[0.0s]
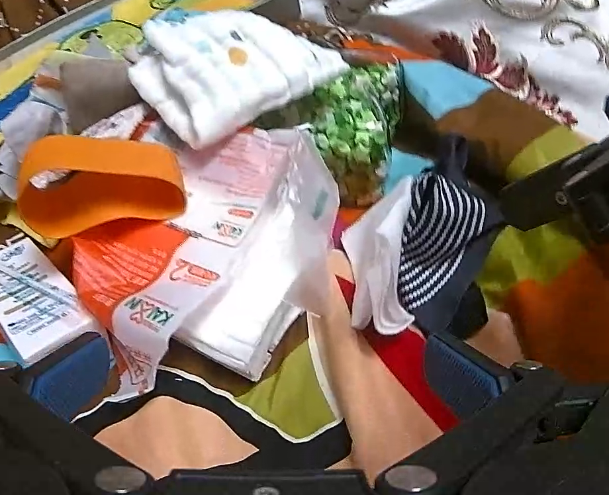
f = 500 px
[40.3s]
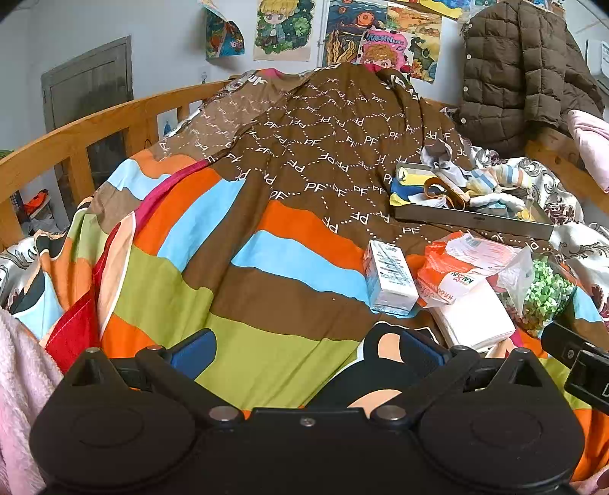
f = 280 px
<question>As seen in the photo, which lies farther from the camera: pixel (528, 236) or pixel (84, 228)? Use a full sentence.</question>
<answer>From the camera's viewpoint, the farther of pixel (528, 236) and pixel (84, 228) is pixel (528, 236).</answer>
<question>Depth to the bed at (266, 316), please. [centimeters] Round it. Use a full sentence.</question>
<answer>From the viewpoint of this photo, the bed at (266, 316) is 28 cm away.</answer>
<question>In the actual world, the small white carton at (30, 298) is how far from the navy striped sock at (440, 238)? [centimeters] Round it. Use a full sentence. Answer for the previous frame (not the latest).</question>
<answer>Measured point to point, the small white carton at (30, 298) and the navy striped sock at (440, 238) are 25 cm apart.</answer>
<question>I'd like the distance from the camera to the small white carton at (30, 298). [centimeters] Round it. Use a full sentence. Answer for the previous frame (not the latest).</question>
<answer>The camera's distance to the small white carton at (30, 298) comes out to 27 cm.</answer>
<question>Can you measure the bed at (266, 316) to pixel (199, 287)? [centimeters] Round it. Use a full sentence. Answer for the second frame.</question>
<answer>The real-world distance between the bed at (266, 316) and pixel (199, 287) is approximately 8 cm.</answer>
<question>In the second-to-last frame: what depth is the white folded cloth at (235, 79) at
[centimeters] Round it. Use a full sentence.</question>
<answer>Along the camera's viewing axis, the white folded cloth at (235, 79) is 29 cm out.</answer>
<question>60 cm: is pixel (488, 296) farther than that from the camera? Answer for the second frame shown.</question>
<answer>no</answer>
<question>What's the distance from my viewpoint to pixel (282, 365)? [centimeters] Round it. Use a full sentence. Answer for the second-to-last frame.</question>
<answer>In camera coordinates, pixel (282, 365) has a depth of 27 cm.</answer>
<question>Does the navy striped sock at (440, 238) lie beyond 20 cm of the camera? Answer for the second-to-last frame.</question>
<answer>yes</answer>
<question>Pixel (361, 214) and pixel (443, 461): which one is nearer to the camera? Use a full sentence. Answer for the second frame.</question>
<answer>Of pixel (361, 214) and pixel (443, 461), the one in front from the camera's view is pixel (443, 461).</answer>
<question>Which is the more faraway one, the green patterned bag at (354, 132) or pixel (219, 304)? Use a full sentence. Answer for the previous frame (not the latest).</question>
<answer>From the camera's viewpoint, the farther of the green patterned bag at (354, 132) and pixel (219, 304) is the green patterned bag at (354, 132).</answer>
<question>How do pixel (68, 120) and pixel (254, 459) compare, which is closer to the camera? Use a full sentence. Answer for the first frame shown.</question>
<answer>Of pixel (68, 120) and pixel (254, 459), the shallower in depth is pixel (254, 459).</answer>
